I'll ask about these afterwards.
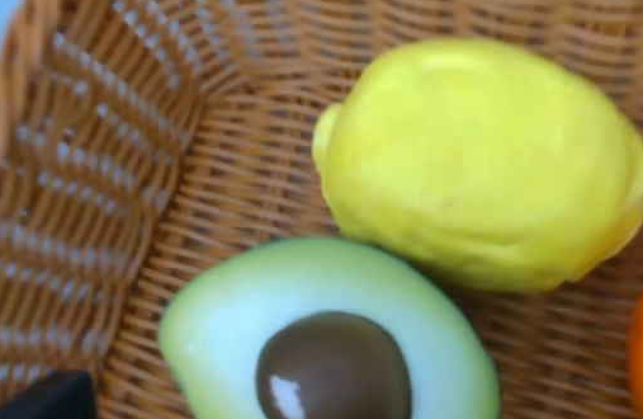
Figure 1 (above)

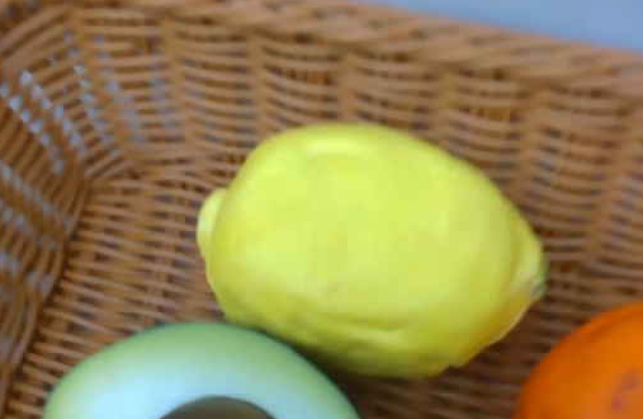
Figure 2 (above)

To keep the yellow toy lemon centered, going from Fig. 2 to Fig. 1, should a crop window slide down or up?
up
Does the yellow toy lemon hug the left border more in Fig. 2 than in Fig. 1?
yes
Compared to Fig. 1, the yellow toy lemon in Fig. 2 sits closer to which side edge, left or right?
left
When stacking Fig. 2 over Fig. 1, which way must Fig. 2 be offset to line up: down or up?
up
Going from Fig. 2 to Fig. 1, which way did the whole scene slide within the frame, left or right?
right
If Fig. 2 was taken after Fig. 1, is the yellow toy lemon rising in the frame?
no
